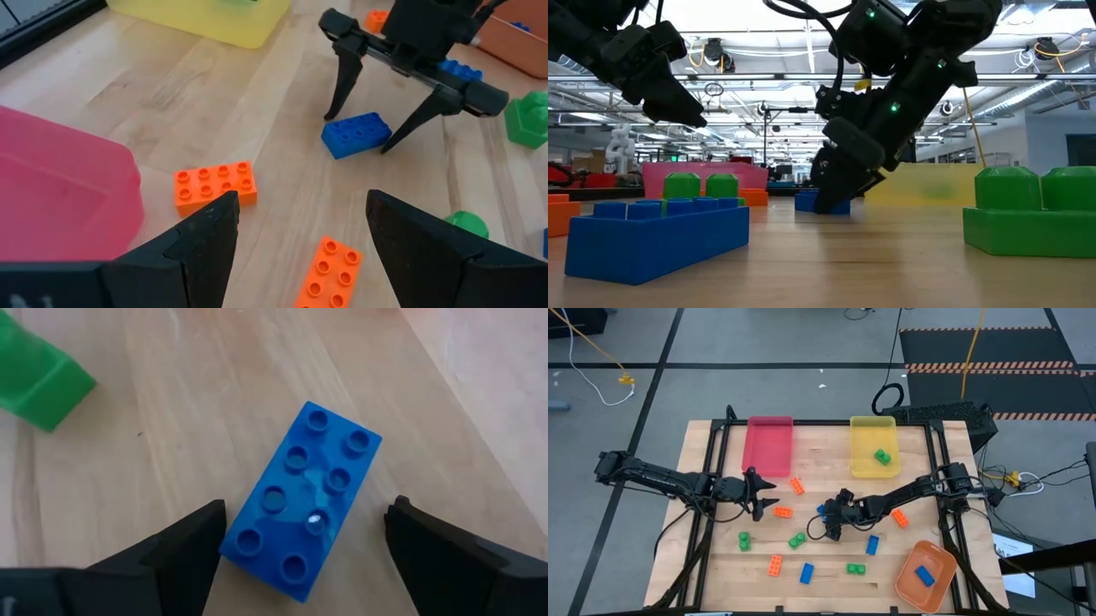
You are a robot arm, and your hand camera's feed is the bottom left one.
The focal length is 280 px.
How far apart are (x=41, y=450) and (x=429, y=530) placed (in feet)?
0.420

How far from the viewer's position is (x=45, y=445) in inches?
3.79

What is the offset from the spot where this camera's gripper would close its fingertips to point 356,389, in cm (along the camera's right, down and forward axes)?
(2.1, -4.8, 0.0)

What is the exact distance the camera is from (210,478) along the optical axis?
9.6 cm

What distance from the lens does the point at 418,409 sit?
0.356ft

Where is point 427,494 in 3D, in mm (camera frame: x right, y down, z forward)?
(54, 11, 99)

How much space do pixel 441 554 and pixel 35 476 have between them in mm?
128

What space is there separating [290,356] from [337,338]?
0.022 m

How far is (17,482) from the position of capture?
92mm

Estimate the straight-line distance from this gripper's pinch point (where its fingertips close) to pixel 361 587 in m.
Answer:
0.034

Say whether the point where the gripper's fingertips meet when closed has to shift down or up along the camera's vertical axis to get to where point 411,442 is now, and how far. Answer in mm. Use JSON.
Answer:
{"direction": "up", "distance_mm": 27}

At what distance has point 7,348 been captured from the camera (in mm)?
91

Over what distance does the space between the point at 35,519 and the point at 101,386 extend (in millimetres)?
51

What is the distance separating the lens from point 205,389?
0.106 m

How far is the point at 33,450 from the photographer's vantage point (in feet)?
0.313

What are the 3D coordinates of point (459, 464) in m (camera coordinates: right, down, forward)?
(0.069, 0.000, 0.103)

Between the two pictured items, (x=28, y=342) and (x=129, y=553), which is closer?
(x=129, y=553)

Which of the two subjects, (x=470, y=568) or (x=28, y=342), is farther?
(x=28, y=342)

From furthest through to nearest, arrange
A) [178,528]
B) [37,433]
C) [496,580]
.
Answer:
[37,433] → [178,528] → [496,580]

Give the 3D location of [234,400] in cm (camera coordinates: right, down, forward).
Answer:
(-1.5, -2.4, 10.5)

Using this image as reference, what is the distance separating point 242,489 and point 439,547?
0.061m

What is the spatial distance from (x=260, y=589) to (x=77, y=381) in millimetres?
102

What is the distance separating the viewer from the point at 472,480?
0.332 feet

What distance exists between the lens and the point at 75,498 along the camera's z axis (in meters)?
0.092

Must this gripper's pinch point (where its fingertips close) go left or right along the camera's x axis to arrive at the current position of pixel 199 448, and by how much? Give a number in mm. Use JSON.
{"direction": "left", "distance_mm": 38}

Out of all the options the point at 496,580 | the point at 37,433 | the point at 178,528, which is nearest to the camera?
the point at 496,580

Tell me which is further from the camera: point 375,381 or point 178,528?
point 375,381
